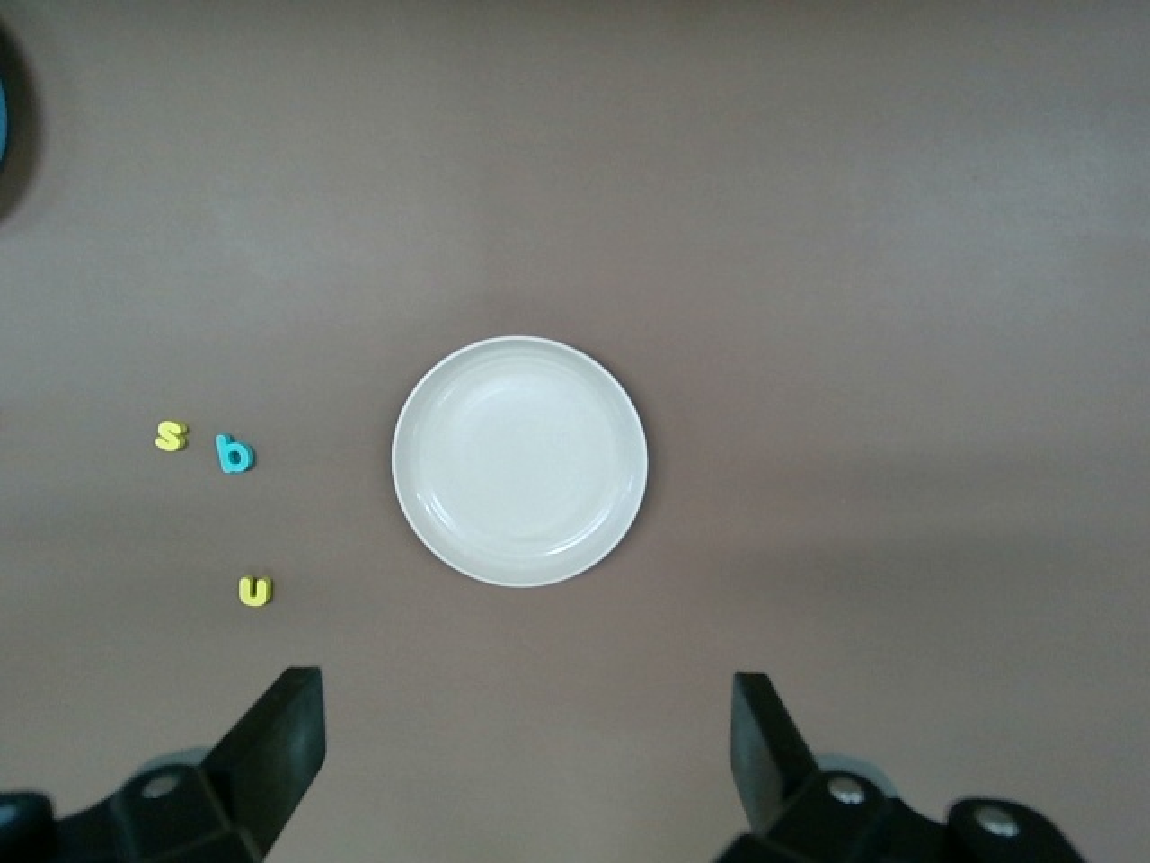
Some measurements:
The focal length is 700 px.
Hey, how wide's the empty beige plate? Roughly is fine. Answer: 20 cm
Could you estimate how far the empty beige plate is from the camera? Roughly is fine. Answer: 56 cm
